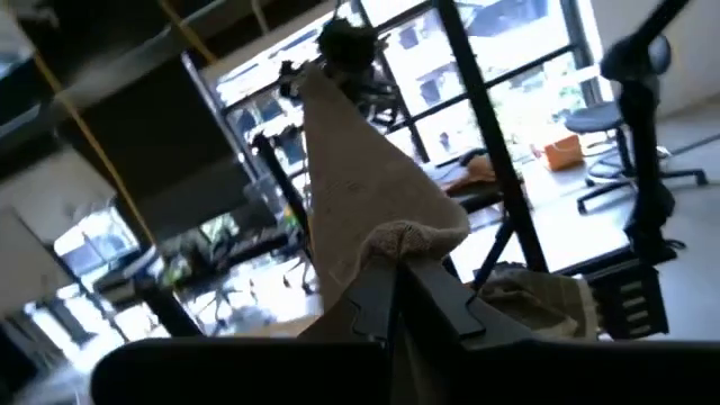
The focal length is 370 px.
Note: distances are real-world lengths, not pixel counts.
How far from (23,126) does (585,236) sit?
14.660 feet

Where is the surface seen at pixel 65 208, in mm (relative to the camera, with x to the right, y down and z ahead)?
(-2773, 30, 3358)

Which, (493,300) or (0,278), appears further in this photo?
(0,278)

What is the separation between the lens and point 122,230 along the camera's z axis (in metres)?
3.466

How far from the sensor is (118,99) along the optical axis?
3125 millimetres

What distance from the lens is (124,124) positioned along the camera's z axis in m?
3.193

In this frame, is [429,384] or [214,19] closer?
[429,384]

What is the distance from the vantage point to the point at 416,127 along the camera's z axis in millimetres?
3235

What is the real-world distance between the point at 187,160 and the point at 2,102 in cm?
156.5

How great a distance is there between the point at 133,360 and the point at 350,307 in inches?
1.57

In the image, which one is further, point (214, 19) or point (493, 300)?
point (214, 19)

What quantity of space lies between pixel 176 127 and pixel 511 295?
326.5 centimetres

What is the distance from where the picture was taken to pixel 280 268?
11.681 ft

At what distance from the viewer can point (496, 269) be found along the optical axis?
0.835 meters

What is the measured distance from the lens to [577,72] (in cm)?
286.0

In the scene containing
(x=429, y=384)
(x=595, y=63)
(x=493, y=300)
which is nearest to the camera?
(x=429, y=384)

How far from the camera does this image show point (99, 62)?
298.1 cm

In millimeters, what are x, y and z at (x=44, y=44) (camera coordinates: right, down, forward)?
(-2611, -1319, 2954)

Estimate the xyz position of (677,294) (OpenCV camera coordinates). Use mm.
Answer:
(1312, 370, 1502)

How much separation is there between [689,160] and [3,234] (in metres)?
5.038

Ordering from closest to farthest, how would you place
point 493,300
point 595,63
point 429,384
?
point 429,384
point 493,300
point 595,63

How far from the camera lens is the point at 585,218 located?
7.164 feet

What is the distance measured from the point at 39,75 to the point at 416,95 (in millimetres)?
3198
